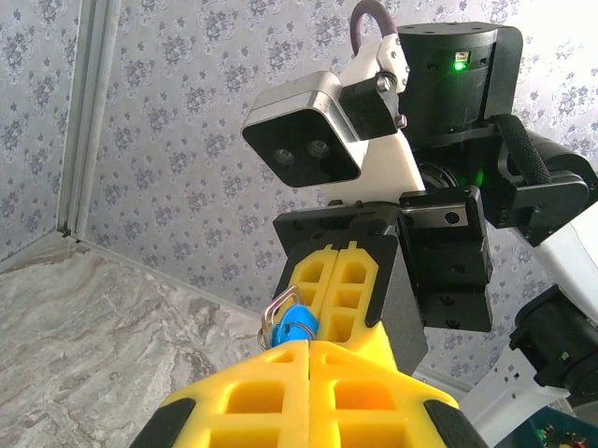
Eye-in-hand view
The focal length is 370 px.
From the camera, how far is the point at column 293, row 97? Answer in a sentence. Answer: The scene depth at the point at column 293, row 97 is 0.143 metres.
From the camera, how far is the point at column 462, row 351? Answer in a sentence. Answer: The scene depth at the point at column 462, row 351 is 0.831 metres.
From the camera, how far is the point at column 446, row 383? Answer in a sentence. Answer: The scene depth at the point at column 446, row 383 is 0.842 metres.
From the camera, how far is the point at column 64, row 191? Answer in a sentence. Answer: The scene depth at the point at column 64, row 191 is 0.747 metres.
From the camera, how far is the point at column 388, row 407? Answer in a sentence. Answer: The scene depth at the point at column 388, row 407 is 0.068 metres.
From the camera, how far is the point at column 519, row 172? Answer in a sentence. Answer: The scene depth at the point at column 519, row 172 is 0.223 metres.
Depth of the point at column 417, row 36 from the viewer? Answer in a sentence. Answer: The distance between the lens and the point at column 417, row 36 is 0.186 metres.
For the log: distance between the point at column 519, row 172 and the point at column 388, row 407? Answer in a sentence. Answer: The estimated distance from the point at column 388, row 407 to the point at column 519, row 172 is 0.206 metres.
